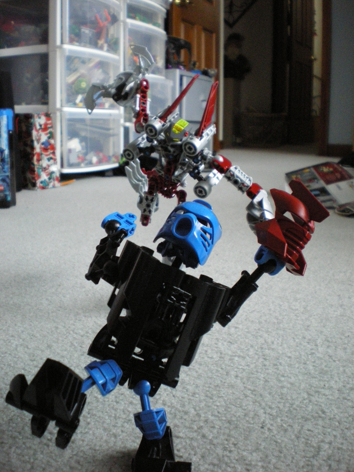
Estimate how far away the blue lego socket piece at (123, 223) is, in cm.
30.1
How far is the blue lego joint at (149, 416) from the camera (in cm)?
28.8
